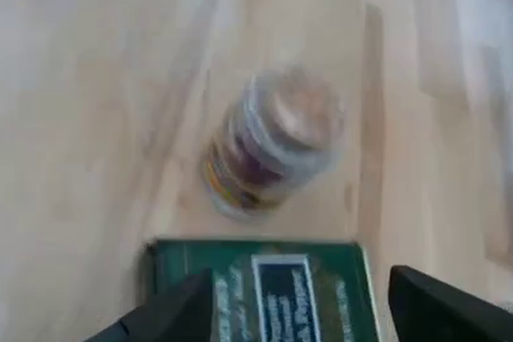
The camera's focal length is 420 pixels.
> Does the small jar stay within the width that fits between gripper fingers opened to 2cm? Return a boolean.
false
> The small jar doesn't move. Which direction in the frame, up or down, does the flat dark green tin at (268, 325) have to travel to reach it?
up
